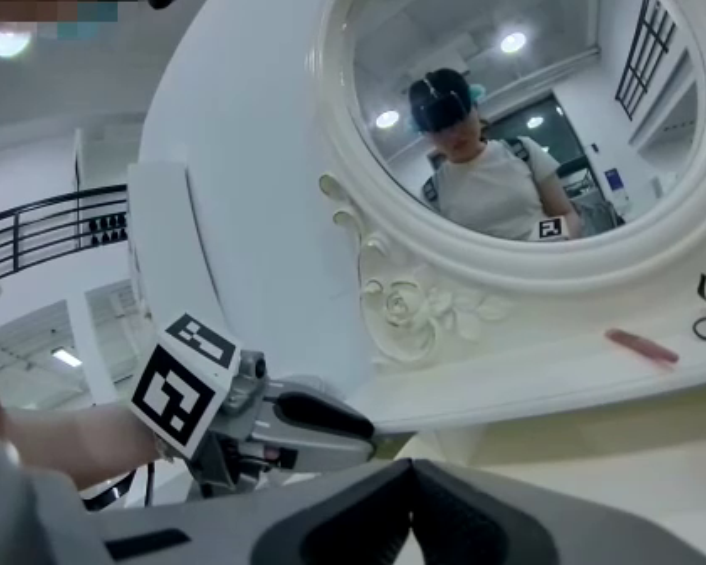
Need depth of the pink stick at (641, 343) from the camera.
(A) 4.3 inches (B) 2.7 inches
(A) 4.3 inches
Range to the spot at (343, 377)?
(A) 36.3 inches (B) 20.6 inches
(B) 20.6 inches
Looking at this photo, is the spot at (194, 409) or the spot at (528, 362) farther from where the picture was taken?
(A) the spot at (194, 409) (B) the spot at (528, 362)
(B) the spot at (528, 362)
How much further from the lens than the spot at (368, 174) is the spot at (316, 384)?
(A) 9.3 inches (B) 16.8 inches
(A) 9.3 inches
I want to know how far the spot at (627, 330) is from the camera.
(A) 9.8 inches (B) 17.0 inches (C) 29.4 inches (D) 5.7 inches
(D) 5.7 inches
I'd like the distance from the camera to the spot at (607, 432).
(A) 3.6 inches (B) 5.2 inches
(B) 5.2 inches
